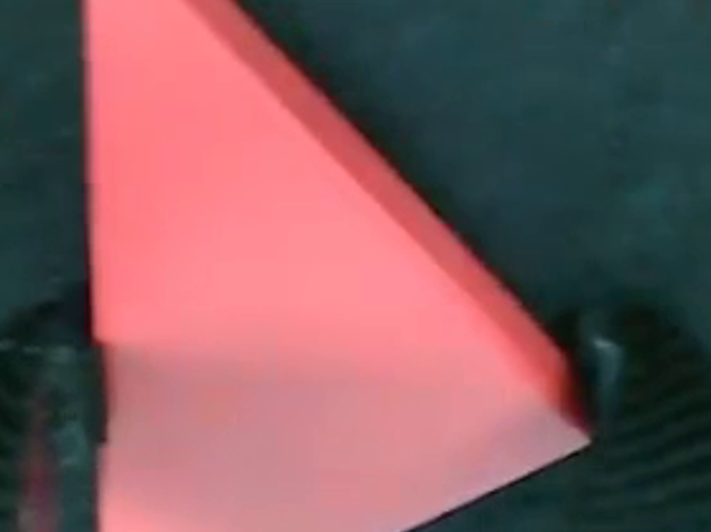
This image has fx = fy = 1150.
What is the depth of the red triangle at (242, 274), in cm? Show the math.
Actual size ≈ 3.6 cm
Edge pixels: (91, 279), (481, 267)
Size in the image = √((481 - 91)² + (279 - 267)²) = 390 px
Depth = focal length · actual size / size in the image = 1150 · 3.6 / 390 = 10.6 cm
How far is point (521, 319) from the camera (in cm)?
10.9
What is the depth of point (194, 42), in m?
0.093
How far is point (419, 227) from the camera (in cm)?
10.3
